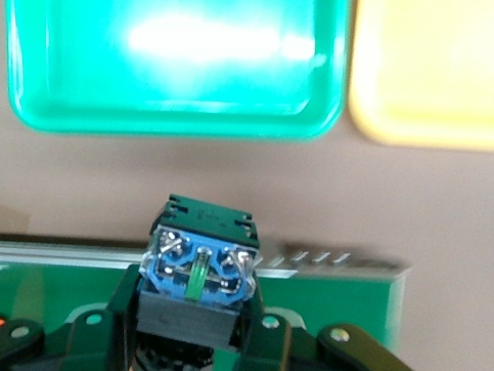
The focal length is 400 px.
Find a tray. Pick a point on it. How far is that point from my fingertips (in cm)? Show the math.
Where the fingertips would meet: pixel (194, 290), depth ~ 16.4 cm
Tray: pixel (139, 34), depth ~ 31.5 cm
Ahead = object depth - fingertip depth = 31.5 - 16.4 = 15.1 cm
Right of the fingertips ~ -5.4 cm
Down from the fingertips ~ -14.9 cm
Distance = sqrt(ahead**2 + right**2 + down**2) = sqrt(15.1**2 + (-5.4)**2 + (-14.9)**2) = 21.9 cm
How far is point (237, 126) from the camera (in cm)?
30.1
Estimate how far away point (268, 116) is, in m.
0.32
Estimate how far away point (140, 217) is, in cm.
33.5
